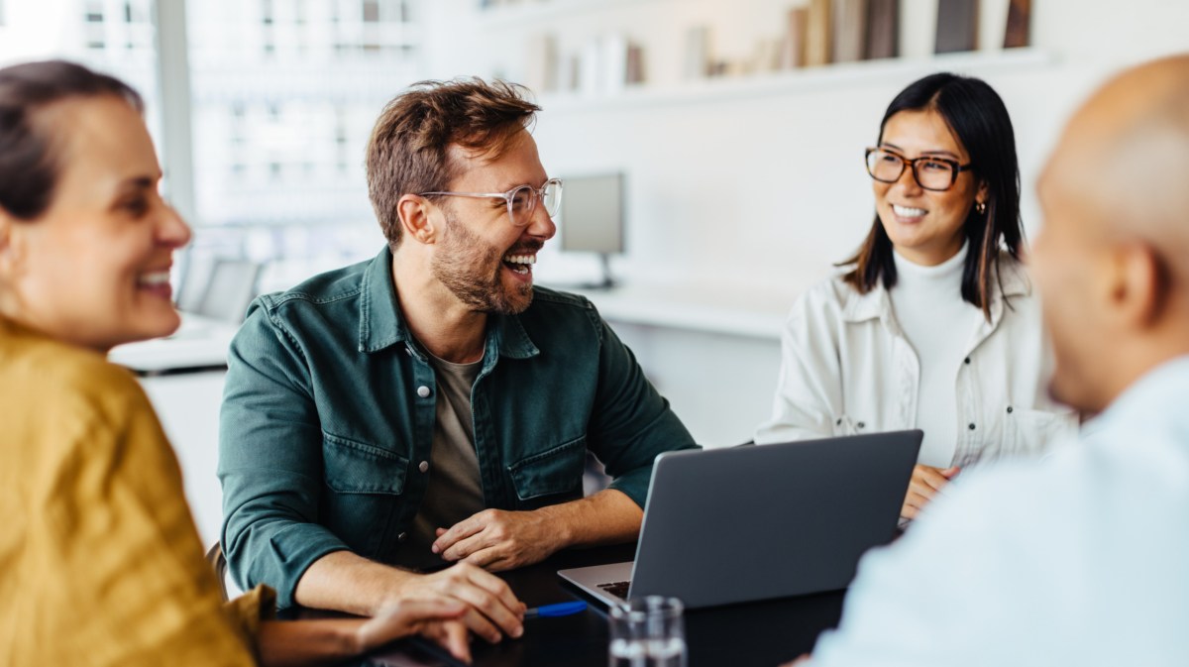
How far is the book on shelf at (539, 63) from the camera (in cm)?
580.9
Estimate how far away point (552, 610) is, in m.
1.41
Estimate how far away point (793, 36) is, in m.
4.39
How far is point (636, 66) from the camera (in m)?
5.30
